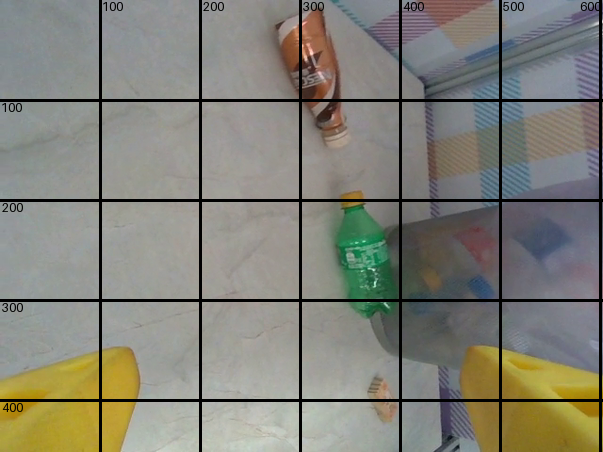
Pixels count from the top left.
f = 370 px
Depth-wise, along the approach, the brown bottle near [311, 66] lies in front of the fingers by 15.4 inches.
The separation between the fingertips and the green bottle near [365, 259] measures 14.5 inches.
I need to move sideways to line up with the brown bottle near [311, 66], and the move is 0.7 inches to the right.
